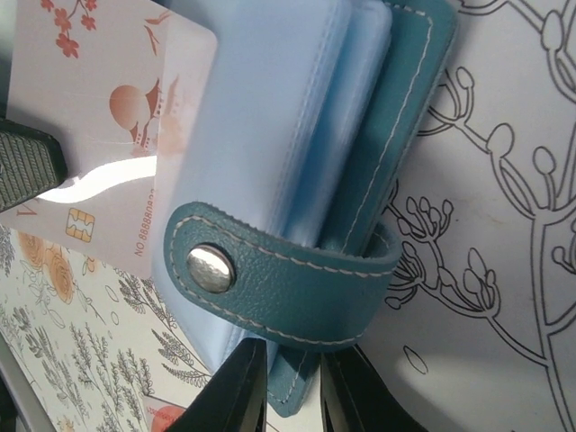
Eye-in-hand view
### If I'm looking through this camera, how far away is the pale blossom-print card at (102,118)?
0.112 m, roughly.

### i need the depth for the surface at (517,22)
I'd estimate 0.063 m.

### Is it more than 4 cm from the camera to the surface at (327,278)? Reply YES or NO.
YES

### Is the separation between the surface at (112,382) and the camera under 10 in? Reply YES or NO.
YES

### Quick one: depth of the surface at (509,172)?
About 0.067 m from the camera.

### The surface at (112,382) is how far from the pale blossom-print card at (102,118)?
Best guess: 0.132 m.

